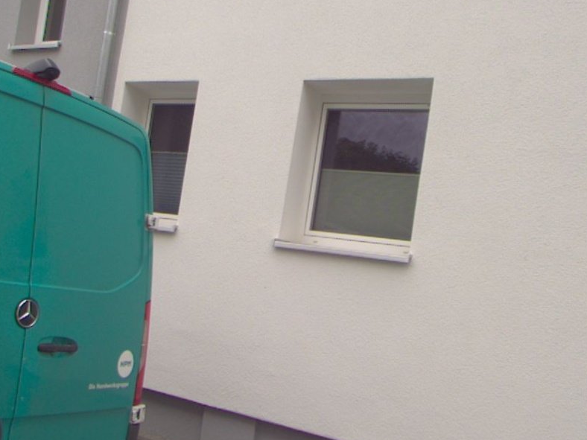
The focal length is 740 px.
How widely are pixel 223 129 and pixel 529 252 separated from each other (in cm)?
271

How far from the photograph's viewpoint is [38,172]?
3282 millimetres

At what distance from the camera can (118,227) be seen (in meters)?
3.70

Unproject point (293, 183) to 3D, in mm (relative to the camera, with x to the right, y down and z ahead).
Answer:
(4, -277, 5927)

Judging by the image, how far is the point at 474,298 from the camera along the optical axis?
5.01m

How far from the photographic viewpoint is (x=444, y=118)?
5310mm

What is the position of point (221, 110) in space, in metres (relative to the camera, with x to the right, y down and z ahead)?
(-0.61, -0.89, 6.30)

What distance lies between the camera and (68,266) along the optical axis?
3397 mm

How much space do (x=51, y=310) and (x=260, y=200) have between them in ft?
9.35

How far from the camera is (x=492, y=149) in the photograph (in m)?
5.10

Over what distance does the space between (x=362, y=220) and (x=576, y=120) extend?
174 centimetres

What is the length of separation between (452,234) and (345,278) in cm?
87

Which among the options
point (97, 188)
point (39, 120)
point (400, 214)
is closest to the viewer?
point (39, 120)

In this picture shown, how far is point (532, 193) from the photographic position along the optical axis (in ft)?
16.3

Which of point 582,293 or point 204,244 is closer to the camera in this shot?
point 582,293

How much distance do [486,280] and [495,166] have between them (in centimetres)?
75

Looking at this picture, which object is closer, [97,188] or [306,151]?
[97,188]

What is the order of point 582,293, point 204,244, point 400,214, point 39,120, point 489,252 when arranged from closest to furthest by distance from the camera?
1. point 39,120
2. point 582,293
3. point 489,252
4. point 400,214
5. point 204,244

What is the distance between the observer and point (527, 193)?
4963 mm

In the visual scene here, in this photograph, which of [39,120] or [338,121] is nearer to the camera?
[39,120]

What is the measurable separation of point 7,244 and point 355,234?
3294 millimetres

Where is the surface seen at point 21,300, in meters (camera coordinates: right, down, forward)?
(-1.18, 0.34, 3.15)

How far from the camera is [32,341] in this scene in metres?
3.23
